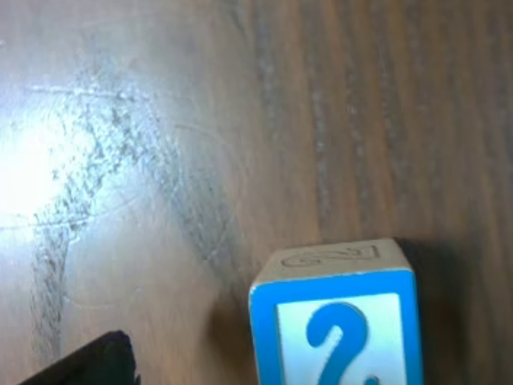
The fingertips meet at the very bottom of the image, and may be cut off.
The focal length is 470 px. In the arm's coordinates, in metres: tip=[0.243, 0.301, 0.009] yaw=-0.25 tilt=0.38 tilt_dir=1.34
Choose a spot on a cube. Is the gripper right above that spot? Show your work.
Cube: pixel (333, 305)
Going straight down, the gripper lands at: (326, 367)
Offset right in the image ≈ 0.001 m
Offset up in the image ≈ 0.016 m
Image right, in the arm's axes = (cos(yaw), sin(yaw)) = (cos(-0.25), sin(-0.25)) = (0.969, -0.247)
Image up, in the arm's axes = (-sin(yaw), cos(yaw)) = (0.247, 0.969)
Move = offset right * image right + offset up * image up = 0.001 * (0.969, -0.247) + 0.016 * (0.247, 0.969) = (0.005, 0.015) m
Target = tip + move = (0.243, 0.301) + (0.005, 0.015) = (0.248, 0.316) m
Length of the move = sqrt(0.005^2 + 0.015^2) = 0.016 m
Lined up (within 0.02 m)? 0.016 < 0.02, so yes
